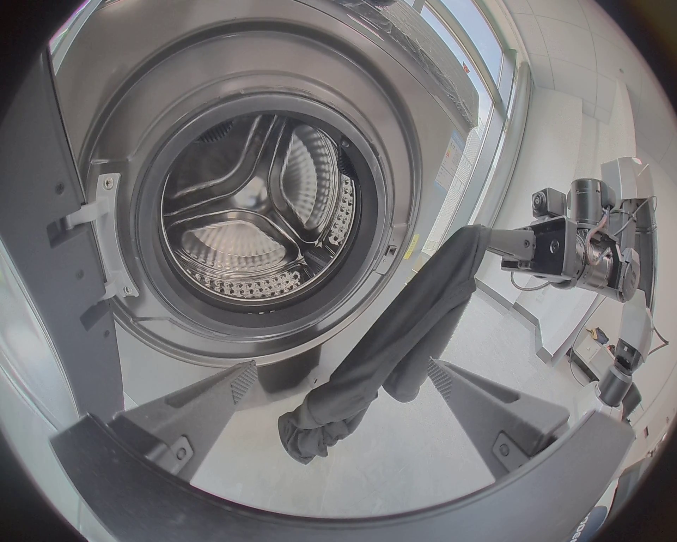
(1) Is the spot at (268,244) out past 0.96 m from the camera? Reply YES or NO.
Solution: NO.
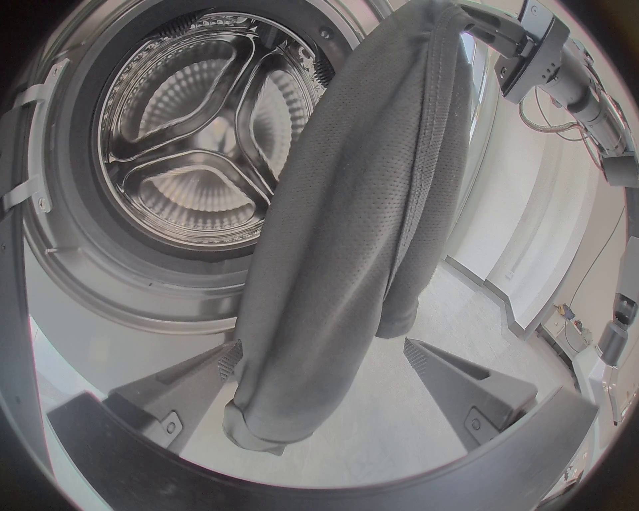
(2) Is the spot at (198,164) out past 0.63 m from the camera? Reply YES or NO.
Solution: NO.
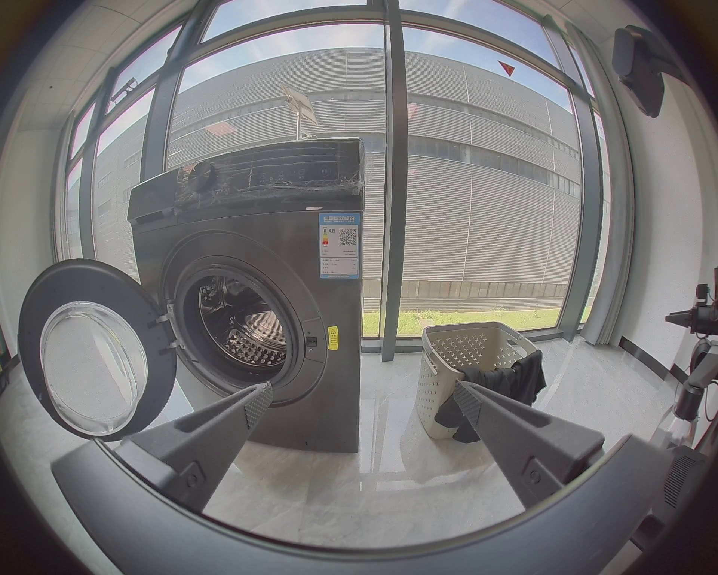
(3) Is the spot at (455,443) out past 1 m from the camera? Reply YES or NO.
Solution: NO.
